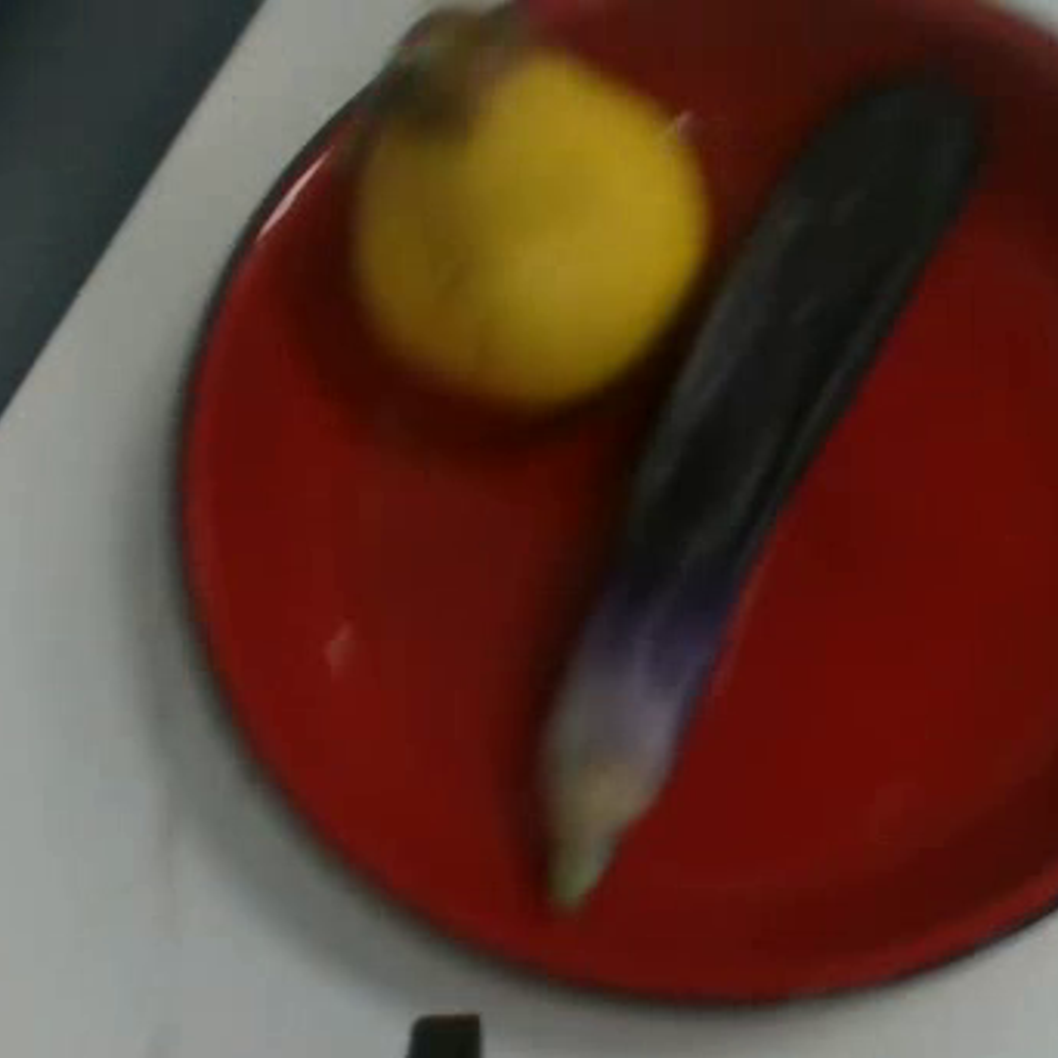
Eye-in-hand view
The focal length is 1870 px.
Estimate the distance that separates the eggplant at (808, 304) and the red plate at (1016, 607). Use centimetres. They're about 8.2 centimetres apart.
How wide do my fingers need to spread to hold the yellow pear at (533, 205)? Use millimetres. I'd say 78 millimetres.
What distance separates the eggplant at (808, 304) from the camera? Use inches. I'd estimate 16.4 inches.
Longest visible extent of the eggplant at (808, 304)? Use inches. It comes to about 7.5 inches.
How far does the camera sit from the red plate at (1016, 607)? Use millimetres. Somewhere near 422 millimetres.
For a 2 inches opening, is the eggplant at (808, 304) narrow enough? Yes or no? yes
